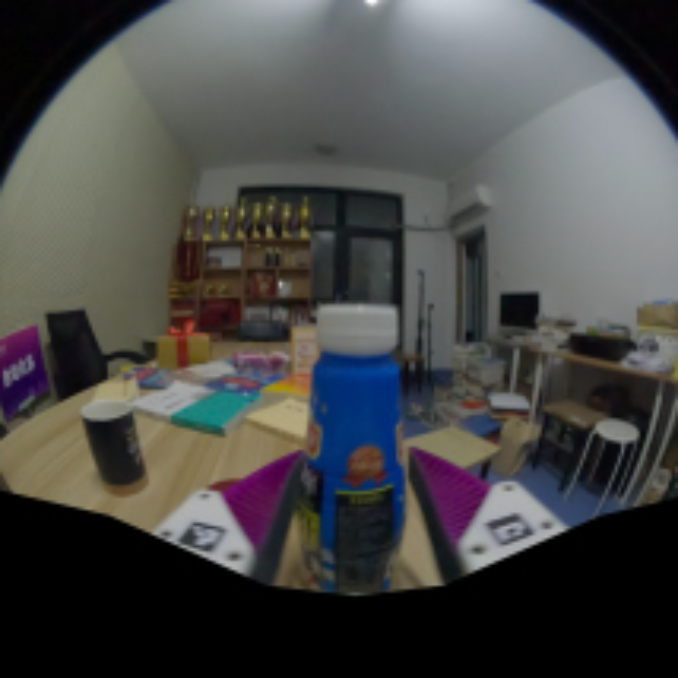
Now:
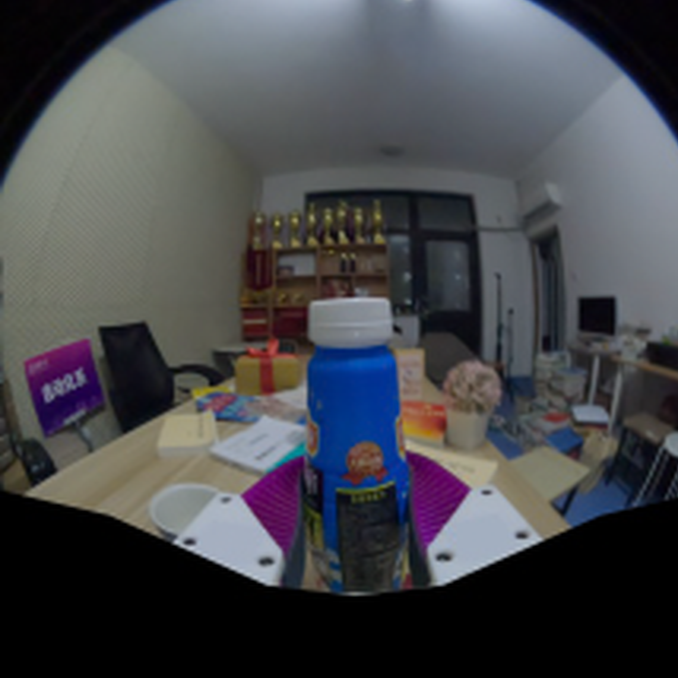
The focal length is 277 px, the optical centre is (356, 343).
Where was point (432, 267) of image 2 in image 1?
[355, 263]
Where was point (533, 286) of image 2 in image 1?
[456, 283]
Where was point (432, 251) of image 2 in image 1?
[356, 248]
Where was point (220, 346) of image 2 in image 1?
[149, 337]
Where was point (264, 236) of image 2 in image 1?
[196, 228]
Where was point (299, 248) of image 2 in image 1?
[228, 241]
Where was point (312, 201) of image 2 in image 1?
[244, 195]
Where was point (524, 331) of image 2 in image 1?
[445, 325]
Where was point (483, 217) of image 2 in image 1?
[410, 216]
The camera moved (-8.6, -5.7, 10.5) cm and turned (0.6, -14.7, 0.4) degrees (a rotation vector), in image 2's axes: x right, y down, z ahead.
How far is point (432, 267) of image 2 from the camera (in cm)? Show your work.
In image 1: (355, 263)
Lens distortion: small
Corrected for the turn = (355, 263) rotated by (-0.6, 14.7, -0.4) degrees = (427, 263)
Parallax in x = 427 - 432 = -5 px, too small to triangulate
Depth by eye: about 345.6 cm
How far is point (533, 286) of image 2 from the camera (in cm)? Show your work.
In image 1: (456, 283)
Lens distortion: too large to triangulate
Depth by eye: about 331.8 cm
